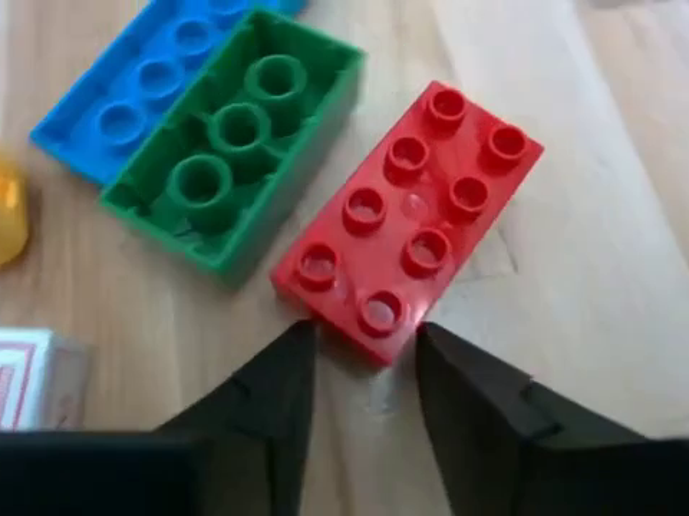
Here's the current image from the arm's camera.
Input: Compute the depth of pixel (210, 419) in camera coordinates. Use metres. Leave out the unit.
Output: 0.061
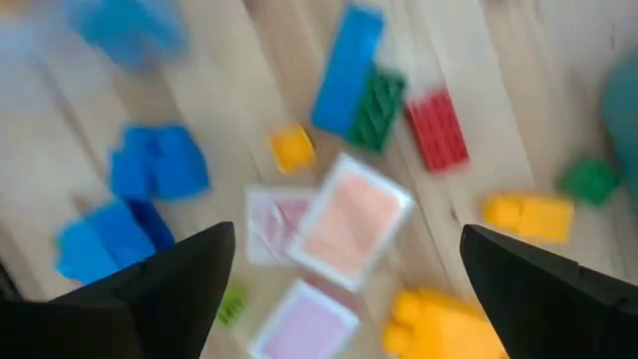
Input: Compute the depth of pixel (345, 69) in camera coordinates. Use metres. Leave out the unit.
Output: 0.256
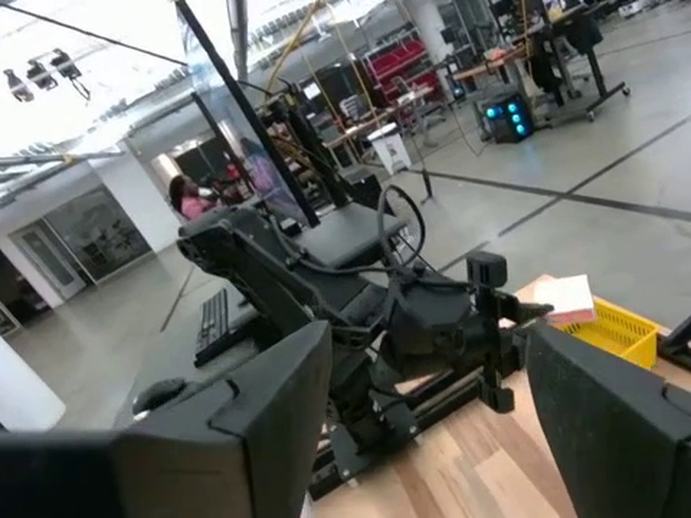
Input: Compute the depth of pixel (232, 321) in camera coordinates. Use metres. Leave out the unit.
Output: 1.120
